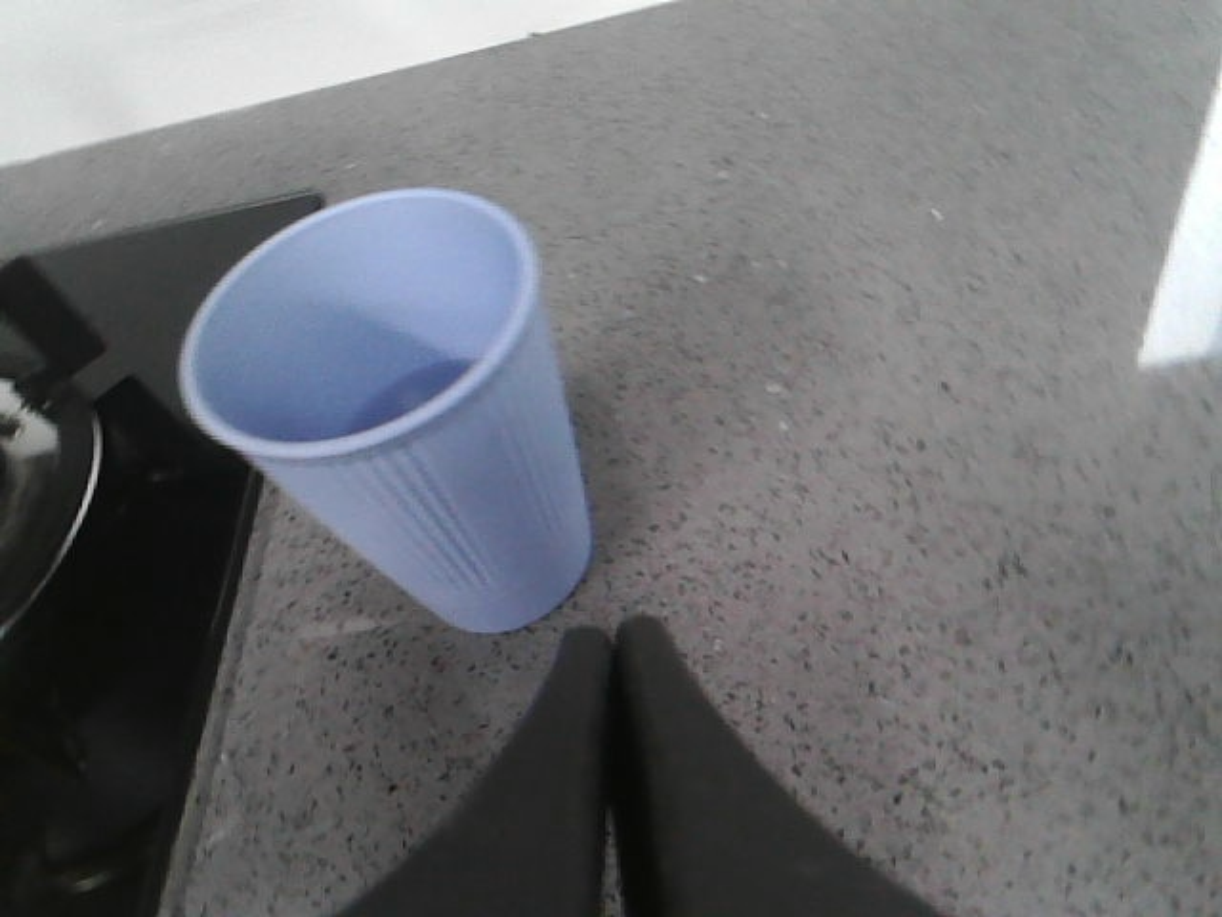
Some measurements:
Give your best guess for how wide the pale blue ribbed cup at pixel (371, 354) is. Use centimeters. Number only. 10.6
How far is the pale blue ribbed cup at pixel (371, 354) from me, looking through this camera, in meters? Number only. 0.259
